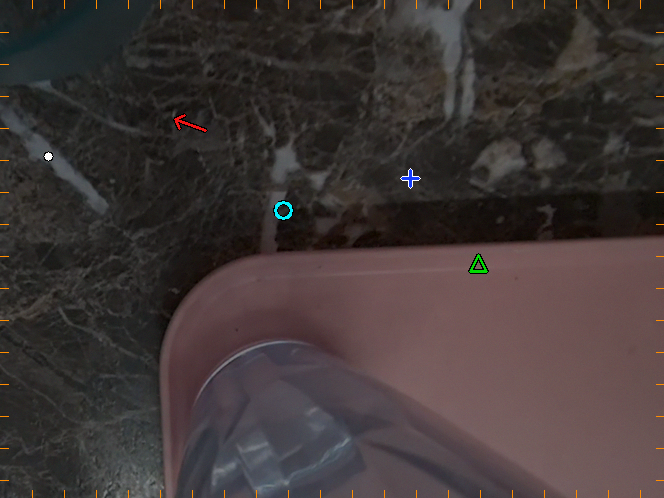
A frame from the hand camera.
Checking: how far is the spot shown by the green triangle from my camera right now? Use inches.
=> ~8.4in.
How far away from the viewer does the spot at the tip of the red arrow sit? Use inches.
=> ~7.3in.
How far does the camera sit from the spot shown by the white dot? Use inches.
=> ~6.9in.
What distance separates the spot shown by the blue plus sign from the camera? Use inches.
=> ~8.2in.
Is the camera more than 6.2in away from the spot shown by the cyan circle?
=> Yep.
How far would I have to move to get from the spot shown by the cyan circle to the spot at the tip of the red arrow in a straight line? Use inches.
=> ~1.7in.
